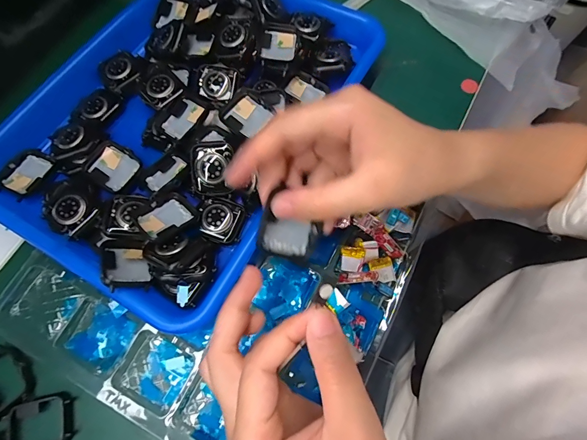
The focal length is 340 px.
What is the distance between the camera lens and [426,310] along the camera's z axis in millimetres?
369

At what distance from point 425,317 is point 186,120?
310mm

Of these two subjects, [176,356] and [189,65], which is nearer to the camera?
[176,356]

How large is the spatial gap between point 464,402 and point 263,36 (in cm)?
35.6

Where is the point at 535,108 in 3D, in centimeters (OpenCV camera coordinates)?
(49.4, -22.7, 70.1)

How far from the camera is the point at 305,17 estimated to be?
33.2 cm

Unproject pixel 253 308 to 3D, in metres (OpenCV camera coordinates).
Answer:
(-0.031, 0.069, 0.266)

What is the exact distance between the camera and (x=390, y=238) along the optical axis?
264mm

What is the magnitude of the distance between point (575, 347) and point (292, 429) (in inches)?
6.79

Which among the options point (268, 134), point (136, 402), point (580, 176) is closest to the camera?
point (268, 134)

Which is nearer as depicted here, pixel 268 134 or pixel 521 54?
pixel 268 134

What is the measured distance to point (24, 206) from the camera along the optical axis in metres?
0.282

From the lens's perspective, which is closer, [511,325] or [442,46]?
[511,325]

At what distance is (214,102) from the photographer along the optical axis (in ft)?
1.004

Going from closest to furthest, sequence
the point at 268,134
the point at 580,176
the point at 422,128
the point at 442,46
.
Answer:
the point at 268,134 → the point at 422,128 → the point at 580,176 → the point at 442,46

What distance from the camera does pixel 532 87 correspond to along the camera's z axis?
69.4 cm

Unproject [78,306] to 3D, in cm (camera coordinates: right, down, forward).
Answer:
(-17.3, 7.0, 27.5)

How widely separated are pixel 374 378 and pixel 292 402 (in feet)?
0.736

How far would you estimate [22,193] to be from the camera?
0.286 m

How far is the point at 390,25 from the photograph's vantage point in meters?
0.356

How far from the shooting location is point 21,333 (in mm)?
265

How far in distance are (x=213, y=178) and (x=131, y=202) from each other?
0.068 meters

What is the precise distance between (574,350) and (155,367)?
0.278 m
